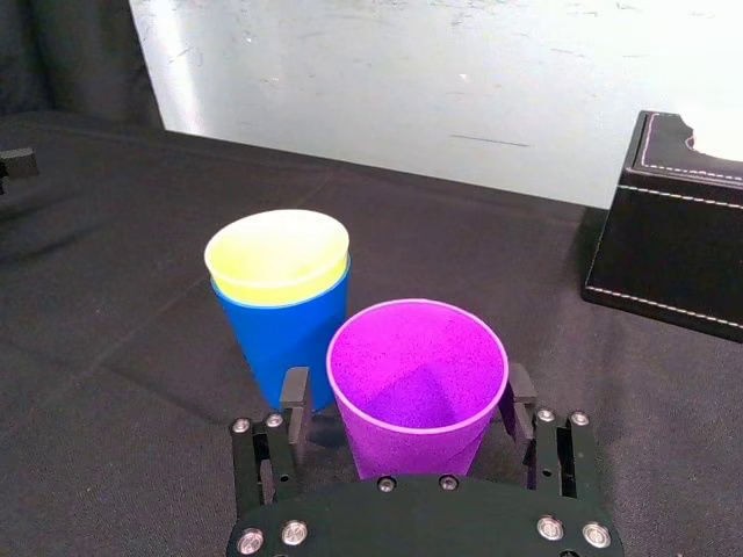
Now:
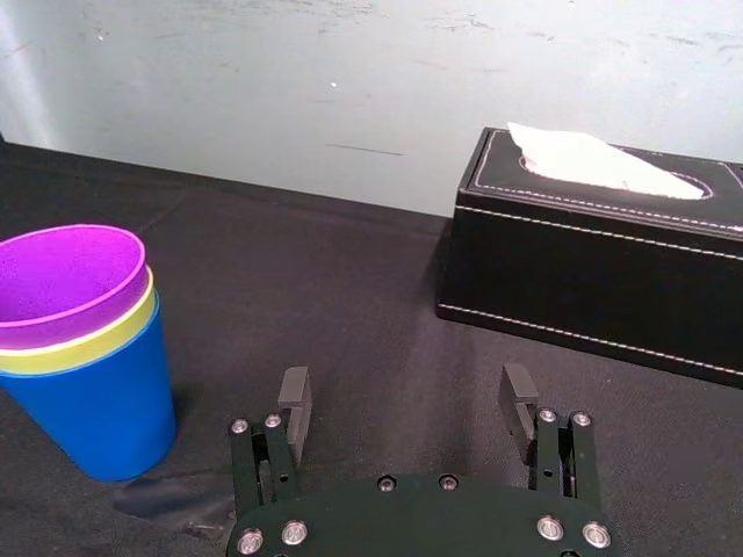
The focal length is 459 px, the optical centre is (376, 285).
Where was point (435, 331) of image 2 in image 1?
[581, 313]
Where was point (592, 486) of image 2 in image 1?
on the gripper
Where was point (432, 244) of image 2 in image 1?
[572, 230]
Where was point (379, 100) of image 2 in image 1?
[508, 90]
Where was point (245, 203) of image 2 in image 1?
[384, 186]
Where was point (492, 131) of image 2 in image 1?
[650, 114]
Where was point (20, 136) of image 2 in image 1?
[176, 126]
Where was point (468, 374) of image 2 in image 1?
[619, 356]
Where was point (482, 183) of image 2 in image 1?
[649, 163]
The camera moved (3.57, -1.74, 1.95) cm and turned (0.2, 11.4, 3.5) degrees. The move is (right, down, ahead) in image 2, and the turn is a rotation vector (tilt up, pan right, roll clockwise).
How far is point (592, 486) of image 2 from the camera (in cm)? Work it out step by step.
Match in image 1: it moves with the camera, so can't triangulate
Estimated depth ~ 13.9 cm
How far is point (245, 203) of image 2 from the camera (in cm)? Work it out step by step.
Match in image 1: (384, 186)
Lens distortion: small
Without the rotation = (384, 186) rotated by (-0.2, -11.4, -3.5) degrees = (286, 188)
Disparity in x = 286 - 245 = 41 px
Pixels from centre = 286 - 376 = -90 px
Depth = (focal length * move right - pixels from centre * move ahead) / disparity = (459 * 3.57 - (-90) * 1.95) / 41 = (1638.63 - (-175.5)) / 41 = 1814.13 / 41 = 44.2 cm
